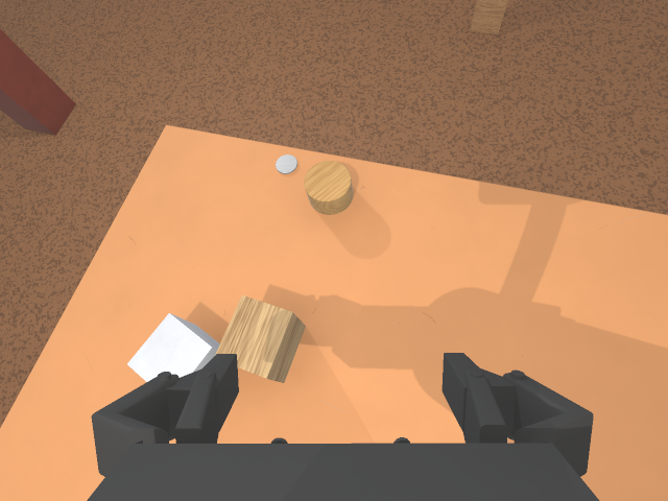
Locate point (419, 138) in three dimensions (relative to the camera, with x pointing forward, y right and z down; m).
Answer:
(1.424, 0.314, -0.414)

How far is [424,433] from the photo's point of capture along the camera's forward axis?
0.872ft

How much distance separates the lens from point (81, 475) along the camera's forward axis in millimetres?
282

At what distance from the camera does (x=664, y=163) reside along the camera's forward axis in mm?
1271

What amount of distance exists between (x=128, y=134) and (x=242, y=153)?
1.498m

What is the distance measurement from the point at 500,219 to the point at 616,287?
0.095m

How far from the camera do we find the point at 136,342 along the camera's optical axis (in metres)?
0.316

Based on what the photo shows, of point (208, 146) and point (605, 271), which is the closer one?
point (605, 271)

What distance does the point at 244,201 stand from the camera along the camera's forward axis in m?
0.355

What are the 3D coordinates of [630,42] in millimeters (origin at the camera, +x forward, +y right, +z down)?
(1475, 1136, -796)

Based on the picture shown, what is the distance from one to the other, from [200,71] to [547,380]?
1.827m

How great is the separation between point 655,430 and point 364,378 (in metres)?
0.191

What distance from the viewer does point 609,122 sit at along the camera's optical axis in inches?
53.30

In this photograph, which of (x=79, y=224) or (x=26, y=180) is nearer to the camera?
(x=79, y=224)

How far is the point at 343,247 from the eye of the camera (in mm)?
326

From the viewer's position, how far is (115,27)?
1.880 m

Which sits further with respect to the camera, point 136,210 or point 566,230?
point 136,210
